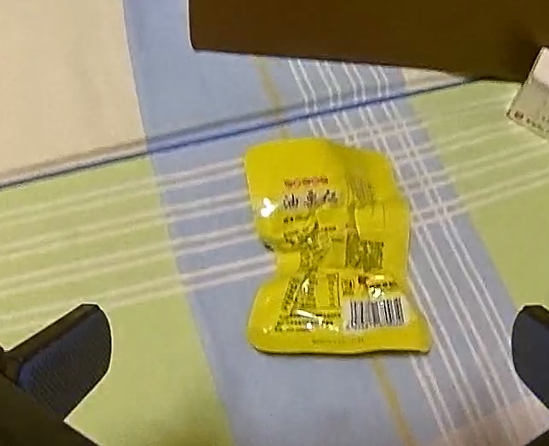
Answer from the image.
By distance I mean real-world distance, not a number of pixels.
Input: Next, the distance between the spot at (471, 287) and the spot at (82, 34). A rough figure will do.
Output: 251 mm
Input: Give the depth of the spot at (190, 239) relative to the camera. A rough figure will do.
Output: 297 mm
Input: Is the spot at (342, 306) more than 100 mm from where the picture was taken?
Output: Yes
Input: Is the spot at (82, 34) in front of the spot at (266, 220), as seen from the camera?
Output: No
